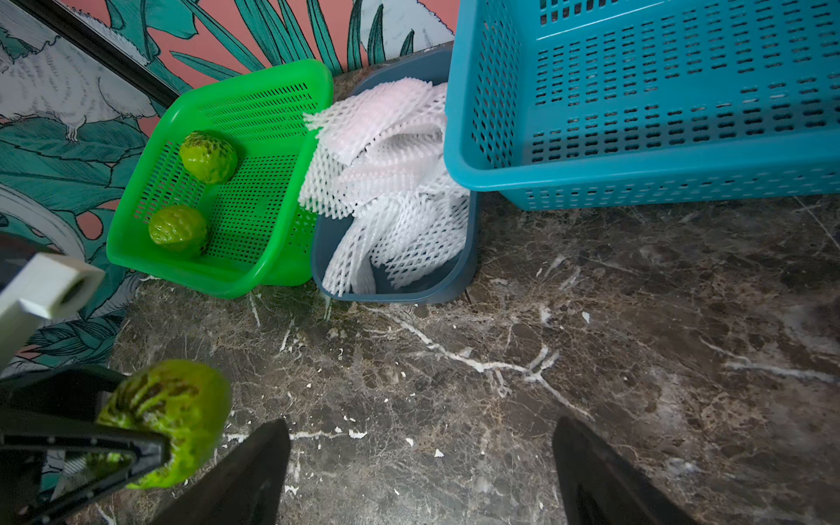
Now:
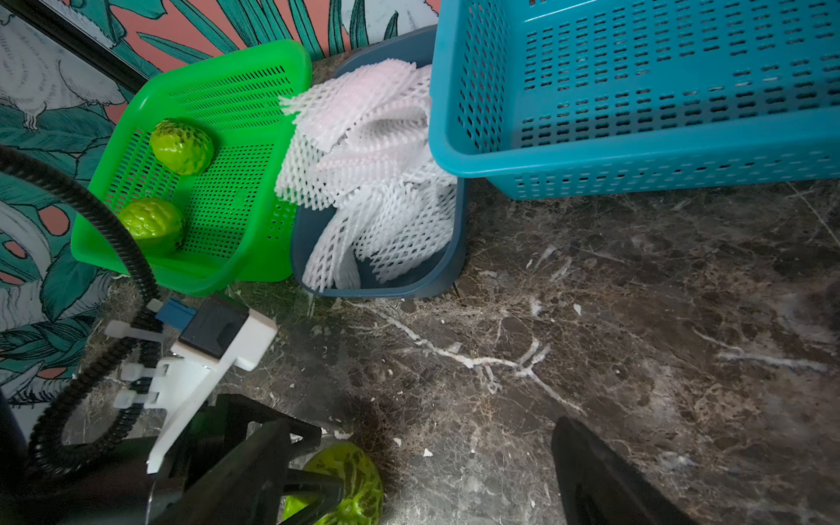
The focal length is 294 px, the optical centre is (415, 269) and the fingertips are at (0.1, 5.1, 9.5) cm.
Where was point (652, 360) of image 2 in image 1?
[660, 368]
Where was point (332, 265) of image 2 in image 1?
[350, 271]
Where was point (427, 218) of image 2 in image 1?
[441, 227]
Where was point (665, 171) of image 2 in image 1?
[671, 185]
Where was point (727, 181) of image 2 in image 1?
[733, 195]
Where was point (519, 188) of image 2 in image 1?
[530, 200]
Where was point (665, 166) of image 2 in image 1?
[671, 181]
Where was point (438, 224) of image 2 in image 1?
[451, 233]
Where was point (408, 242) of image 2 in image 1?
[422, 249]
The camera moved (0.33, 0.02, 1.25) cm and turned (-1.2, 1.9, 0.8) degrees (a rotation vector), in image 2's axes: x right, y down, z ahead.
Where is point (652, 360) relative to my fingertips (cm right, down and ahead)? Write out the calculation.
Same point in image 1: (660, 368)
Lens distortion: small
With the camera's turn undone = (660, 368) rotated by (1.2, -1.9, -0.8) degrees = (644, 355)
Shift in x = 644 - 652 = -8 px, too small to triangulate
Estimated depth ≈ 20.5 cm
Right of the camera ≈ 16.6 cm
Down from the camera ≈ 5.9 cm
From the fingertips = (right, down, depth) - fingertips = (16.6, 5.9, 20.5) - (0.1, 5.1, 9.5) = (16.5, 0.8, 11.0) cm
Would the fingertips close on that exact spot? no
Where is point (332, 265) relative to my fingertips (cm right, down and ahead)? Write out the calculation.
Same point in image 1: (350, 271)
Lens distortion: small
With the camera's turn undone = (350, 271) rotated by (1.2, -1.9, -0.8) degrees = (340, 266)
Shift in x = 340 - 332 = 8 px, too small to triangulate
Estimated depth ≈ 24.5 cm
Right of the camera = (x - centre x) * depth / focal length = (332 - 415) * 24.5 / 294 = -6.9 cm
Down from the camera = (y - centre y) * depth / focal length = (265 - 269) * 24.5 / 294 = -0.3 cm
From the fingertips = (right, down, depth) - fingertips = (-6.9, -0.3, 24.5) - (0.1, 5.1, 9.5) = (-7.0, -5.4, 15.0) cm
Would the fingertips close on that exact spot? no
